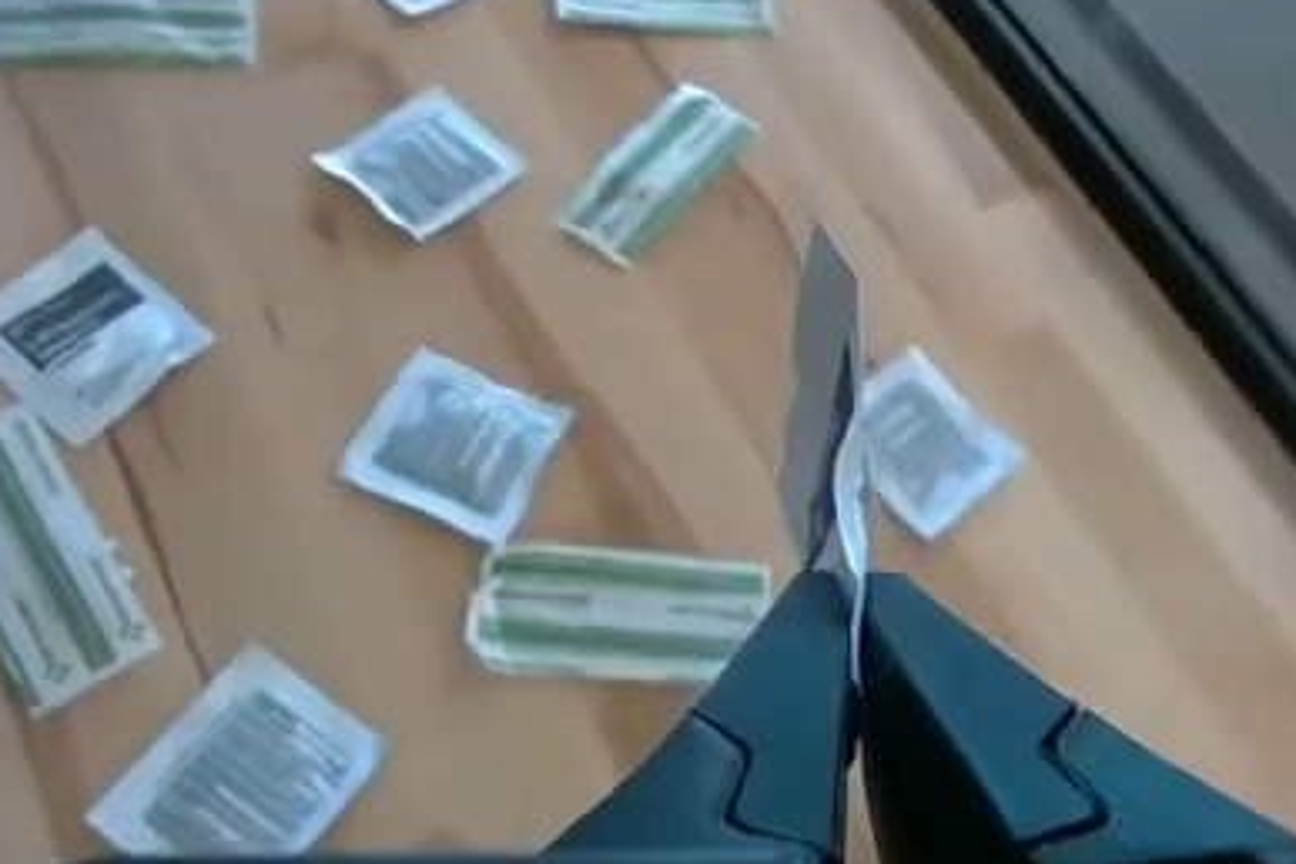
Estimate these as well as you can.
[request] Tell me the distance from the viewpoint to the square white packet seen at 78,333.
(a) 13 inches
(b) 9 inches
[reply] a
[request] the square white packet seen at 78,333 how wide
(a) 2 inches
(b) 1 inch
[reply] a
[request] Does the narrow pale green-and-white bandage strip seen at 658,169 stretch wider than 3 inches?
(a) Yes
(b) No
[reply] b
